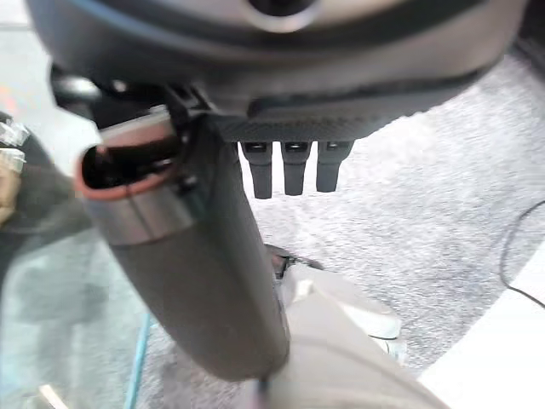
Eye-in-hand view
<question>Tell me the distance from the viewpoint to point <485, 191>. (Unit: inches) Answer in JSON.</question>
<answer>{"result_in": 22.0}</answer>
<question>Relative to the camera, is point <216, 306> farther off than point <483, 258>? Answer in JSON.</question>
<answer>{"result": false}</answer>
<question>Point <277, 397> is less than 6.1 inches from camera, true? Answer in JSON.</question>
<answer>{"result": true}</answer>
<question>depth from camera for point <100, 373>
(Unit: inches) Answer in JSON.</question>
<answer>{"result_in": 21.2}</answer>
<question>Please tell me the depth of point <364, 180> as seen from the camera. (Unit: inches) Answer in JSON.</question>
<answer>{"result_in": 22.9}</answer>
